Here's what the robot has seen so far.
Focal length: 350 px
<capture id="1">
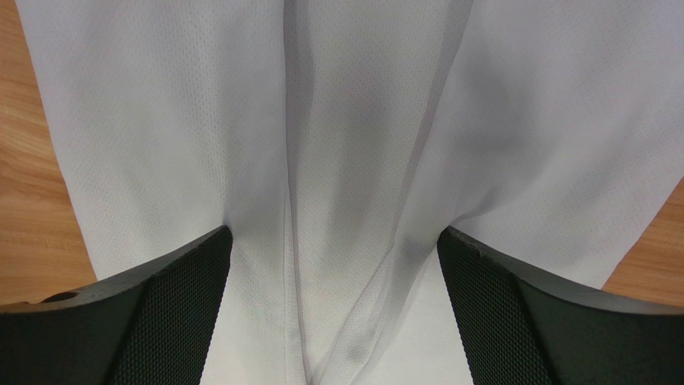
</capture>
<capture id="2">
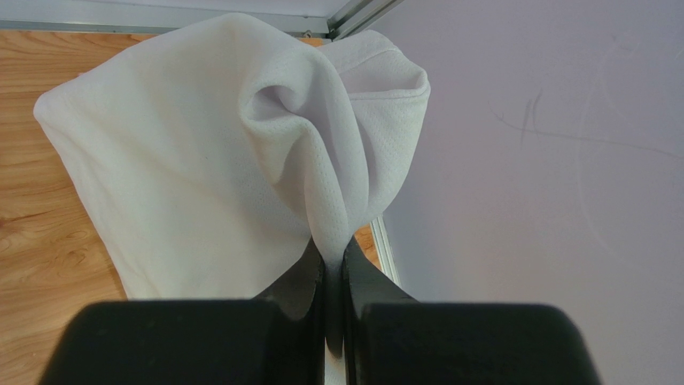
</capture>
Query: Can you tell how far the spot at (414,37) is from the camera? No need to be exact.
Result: 17 in
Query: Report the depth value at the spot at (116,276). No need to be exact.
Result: 11 in
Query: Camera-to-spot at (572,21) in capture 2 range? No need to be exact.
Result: 12 in
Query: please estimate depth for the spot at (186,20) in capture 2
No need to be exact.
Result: 14 in
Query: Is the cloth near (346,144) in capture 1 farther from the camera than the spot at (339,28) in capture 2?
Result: no
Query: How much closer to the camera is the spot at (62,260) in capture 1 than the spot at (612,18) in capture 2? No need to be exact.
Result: 4 in
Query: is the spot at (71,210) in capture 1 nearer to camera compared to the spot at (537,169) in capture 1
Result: no
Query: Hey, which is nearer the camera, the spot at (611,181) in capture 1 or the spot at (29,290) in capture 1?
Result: the spot at (611,181) in capture 1
